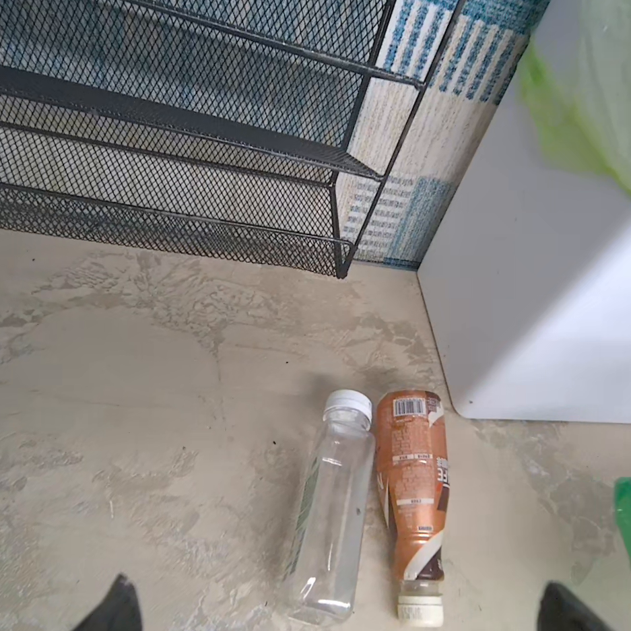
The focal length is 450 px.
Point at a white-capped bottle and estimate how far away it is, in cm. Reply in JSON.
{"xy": [317, 592], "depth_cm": 27.7}
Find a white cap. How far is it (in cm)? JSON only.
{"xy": [344, 399], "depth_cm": 37.0}
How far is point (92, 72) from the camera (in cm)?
38.6
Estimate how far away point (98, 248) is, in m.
0.45
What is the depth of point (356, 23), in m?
0.37
